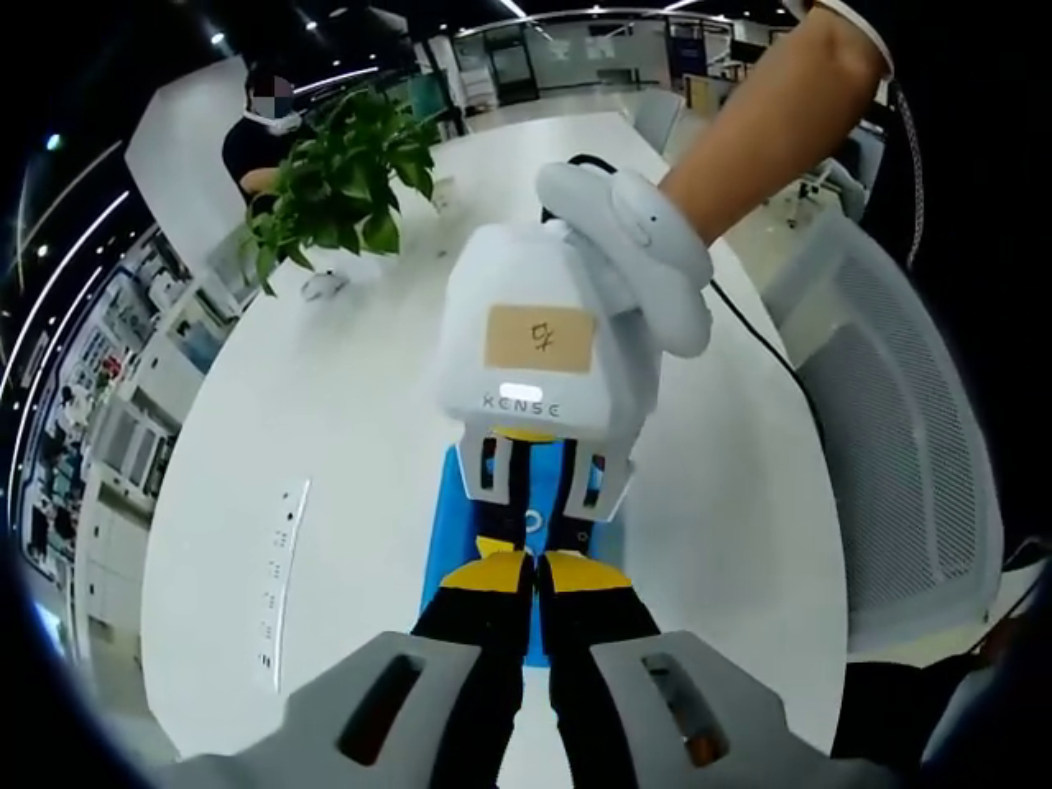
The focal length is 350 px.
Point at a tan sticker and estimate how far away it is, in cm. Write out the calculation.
Position in the image: (528, 337)
Edges: (488, 335), (593, 341)
Apparent span = sqrt((593 - 488)**2 + (341 - 335)**2) = 105 px
Real span ~ 2.4 cm
Distance = focal length * real span / apparent span = 350 * 2.4 / 105 = 8.0 cm
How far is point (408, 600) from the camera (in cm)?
26.2
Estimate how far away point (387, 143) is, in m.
0.395
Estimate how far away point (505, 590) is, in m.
0.080
